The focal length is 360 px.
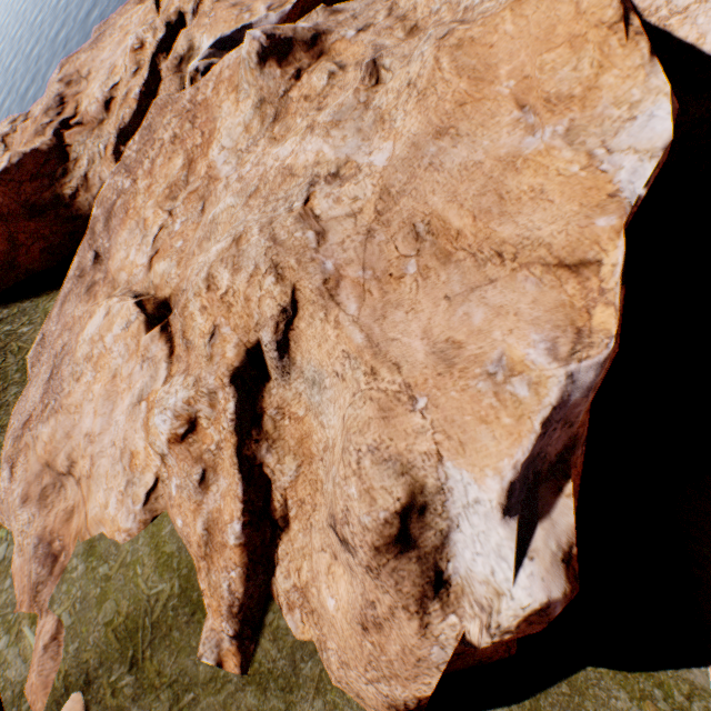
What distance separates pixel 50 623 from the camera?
16.2 meters

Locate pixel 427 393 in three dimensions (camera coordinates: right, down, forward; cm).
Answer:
(224, 120, 1112)

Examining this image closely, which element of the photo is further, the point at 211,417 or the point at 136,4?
the point at 136,4

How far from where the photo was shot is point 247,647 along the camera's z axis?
555 inches

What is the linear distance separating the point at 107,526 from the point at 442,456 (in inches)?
693

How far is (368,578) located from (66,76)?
211ft

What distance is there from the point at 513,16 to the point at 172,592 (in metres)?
27.8

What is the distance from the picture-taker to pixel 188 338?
17656 millimetres

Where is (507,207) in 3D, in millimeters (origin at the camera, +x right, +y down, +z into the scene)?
(5722, -5596, 13414)

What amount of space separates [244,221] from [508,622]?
19.4 m

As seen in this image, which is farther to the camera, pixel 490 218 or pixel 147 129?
pixel 147 129

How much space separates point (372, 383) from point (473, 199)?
8483 millimetres

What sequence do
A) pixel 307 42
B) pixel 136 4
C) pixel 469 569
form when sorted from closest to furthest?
pixel 469 569 < pixel 307 42 < pixel 136 4

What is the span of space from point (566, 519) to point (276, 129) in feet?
84.4

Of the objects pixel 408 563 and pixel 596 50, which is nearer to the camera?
pixel 408 563

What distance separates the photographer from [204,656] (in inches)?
563

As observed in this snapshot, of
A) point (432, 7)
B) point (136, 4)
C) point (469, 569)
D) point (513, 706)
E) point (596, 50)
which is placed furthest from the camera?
point (136, 4)

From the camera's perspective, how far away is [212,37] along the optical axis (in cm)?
2834

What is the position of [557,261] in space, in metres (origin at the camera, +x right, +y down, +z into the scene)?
(6.65, -3.10, 11.73)

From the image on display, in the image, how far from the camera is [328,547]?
13398 millimetres

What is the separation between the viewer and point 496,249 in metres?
13.1

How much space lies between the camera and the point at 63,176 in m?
37.2

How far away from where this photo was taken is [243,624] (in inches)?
560
